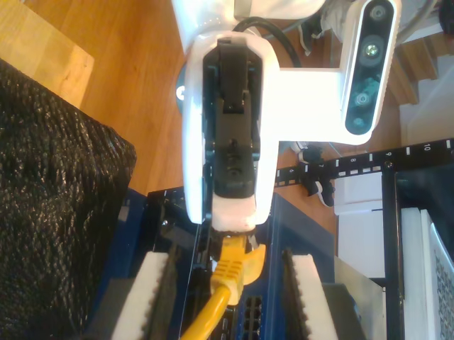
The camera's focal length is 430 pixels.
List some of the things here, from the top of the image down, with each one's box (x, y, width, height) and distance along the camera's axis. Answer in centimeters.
1. wooden board: [0, 0, 94, 108]; 67.5 cm
2. wooden board: [426, 33, 23, 24]; 424.2 cm
3. wooden board: [396, 39, 42, 42]; 421.2 cm
4. wooden board: [387, 53, 32, 52]; 437.8 cm
5. black metal rack rail: [275, 139, 179, 201]; 53.4 cm

